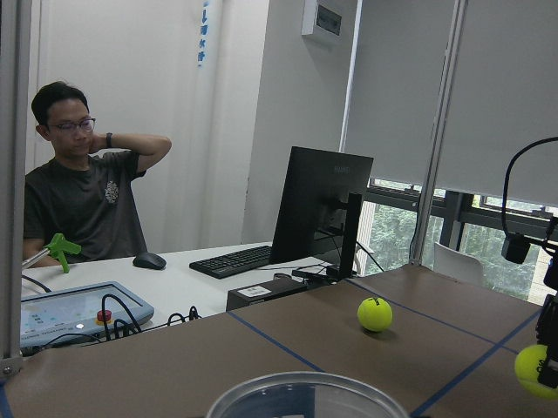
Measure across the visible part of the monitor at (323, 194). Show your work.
True size ≈ 31.6 cm
Edges: (312, 255), (331, 152)
Size in the image = √((331 − 312)² + (255 − 152)²) = 105 px
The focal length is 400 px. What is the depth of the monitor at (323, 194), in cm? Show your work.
Distance = focal length × true size ÷ size in the image = 400 × 31.6 ÷ 105 = 120.4 cm
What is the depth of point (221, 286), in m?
1.23
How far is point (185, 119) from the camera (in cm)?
268.4
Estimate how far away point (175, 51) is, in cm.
263.1
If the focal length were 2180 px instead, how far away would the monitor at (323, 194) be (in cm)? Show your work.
Distance = focal length × true size ÷ size in the image = 2180 × 31.6 ÷ 105 = 656.1 cm
